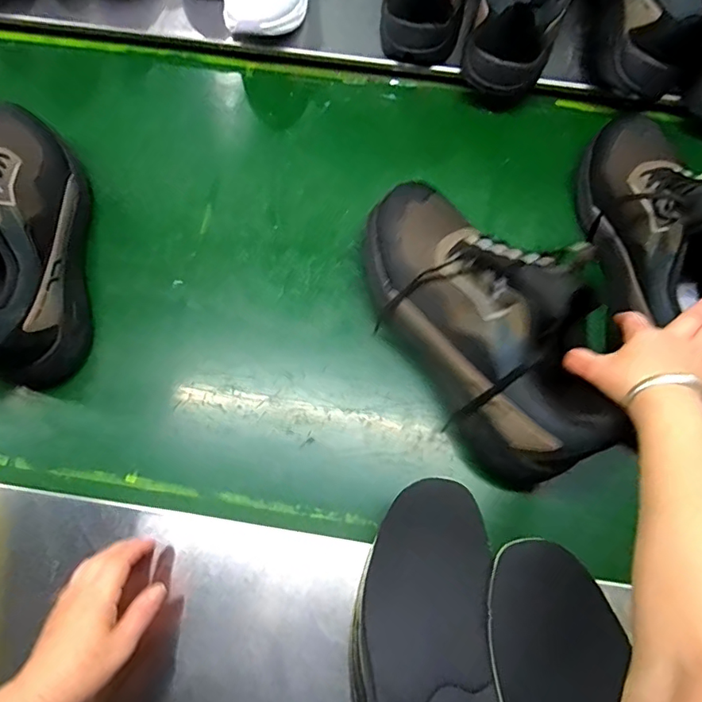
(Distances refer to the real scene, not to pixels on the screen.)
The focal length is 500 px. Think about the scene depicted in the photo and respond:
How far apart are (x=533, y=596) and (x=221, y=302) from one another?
16.75 inches

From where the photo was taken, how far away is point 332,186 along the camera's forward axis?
0.61 metres

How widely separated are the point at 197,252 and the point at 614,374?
456 millimetres

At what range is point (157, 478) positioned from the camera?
0.51 meters

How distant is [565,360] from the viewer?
43.5cm

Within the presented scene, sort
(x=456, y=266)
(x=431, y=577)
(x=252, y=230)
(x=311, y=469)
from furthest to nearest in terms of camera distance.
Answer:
(x=252, y=230) → (x=311, y=469) → (x=456, y=266) → (x=431, y=577)

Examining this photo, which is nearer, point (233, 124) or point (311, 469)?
point (311, 469)

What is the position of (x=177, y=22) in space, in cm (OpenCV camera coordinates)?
(-22.6, -42.8, 64.6)

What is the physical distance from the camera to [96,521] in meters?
0.47

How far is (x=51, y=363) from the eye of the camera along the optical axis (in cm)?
50.7

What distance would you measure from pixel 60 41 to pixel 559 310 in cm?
74.8

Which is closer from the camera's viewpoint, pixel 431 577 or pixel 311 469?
pixel 431 577

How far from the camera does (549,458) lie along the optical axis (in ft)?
1.42

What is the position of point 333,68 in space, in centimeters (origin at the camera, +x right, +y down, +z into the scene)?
(-2.3, -37.3, 65.6)

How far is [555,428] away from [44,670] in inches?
16.34

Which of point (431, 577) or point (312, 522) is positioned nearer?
point (431, 577)

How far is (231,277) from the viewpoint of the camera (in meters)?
0.58

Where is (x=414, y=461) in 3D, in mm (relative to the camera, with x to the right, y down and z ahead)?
(65, 114, 512)

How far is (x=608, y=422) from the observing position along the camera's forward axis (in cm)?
39.0

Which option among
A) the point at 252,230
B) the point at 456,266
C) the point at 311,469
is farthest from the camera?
the point at 252,230

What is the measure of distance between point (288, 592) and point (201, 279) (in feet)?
1.15

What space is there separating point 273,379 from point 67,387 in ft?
0.72

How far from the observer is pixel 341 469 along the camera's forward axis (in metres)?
0.51
